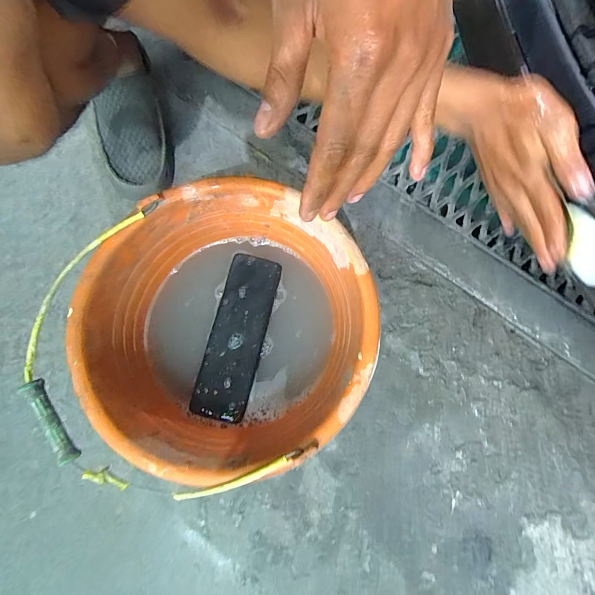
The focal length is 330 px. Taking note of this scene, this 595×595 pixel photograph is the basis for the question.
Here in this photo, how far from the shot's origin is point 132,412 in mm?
311

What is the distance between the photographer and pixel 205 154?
540 mm

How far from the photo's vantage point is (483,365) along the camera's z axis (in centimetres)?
48.6

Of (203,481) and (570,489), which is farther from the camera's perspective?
(570,489)

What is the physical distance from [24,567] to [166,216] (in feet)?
1.570

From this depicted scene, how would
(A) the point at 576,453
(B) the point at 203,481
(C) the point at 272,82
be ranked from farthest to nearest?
(A) the point at 576,453 > (B) the point at 203,481 > (C) the point at 272,82

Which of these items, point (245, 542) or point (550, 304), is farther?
point (550, 304)

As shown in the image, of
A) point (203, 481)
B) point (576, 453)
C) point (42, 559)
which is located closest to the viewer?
point (203, 481)

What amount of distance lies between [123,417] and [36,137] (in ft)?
0.741

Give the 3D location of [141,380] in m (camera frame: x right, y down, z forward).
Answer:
(-0.164, 0.088, 0.350)

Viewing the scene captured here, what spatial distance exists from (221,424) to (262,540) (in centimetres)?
19.9

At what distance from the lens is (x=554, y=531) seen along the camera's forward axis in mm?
445

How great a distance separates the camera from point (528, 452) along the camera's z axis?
1.521 ft

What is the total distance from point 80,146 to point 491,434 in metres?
0.755

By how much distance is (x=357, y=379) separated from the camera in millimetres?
291

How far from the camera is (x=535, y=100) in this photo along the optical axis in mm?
269

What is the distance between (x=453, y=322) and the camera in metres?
0.495

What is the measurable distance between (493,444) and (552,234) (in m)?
0.308

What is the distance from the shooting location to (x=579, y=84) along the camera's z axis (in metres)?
0.289

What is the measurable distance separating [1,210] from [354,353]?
582 mm

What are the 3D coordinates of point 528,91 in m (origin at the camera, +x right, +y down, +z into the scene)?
(0.190, -0.169, 0.272)

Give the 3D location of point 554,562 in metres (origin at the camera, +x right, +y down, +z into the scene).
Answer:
(0.338, 0.349, 0.437)

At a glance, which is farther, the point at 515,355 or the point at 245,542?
the point at 515,355
